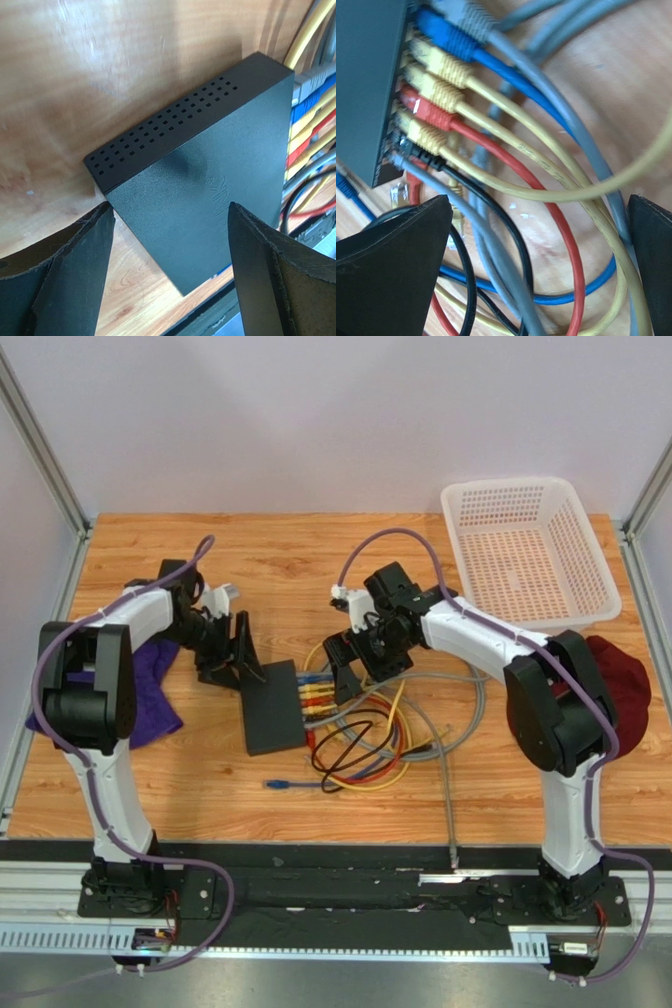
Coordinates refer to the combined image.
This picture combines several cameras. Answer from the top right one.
Q1. Where does the switch at (339, 77) sit laterally compared with the fingertips? No need to be exact.
A1. 12 cm left

Q2. How far forward along the gripper's axis does the switch at (339, 77) sit relative to the gripper's fingertips? No need to be exact.
A2. approximately 7 cm

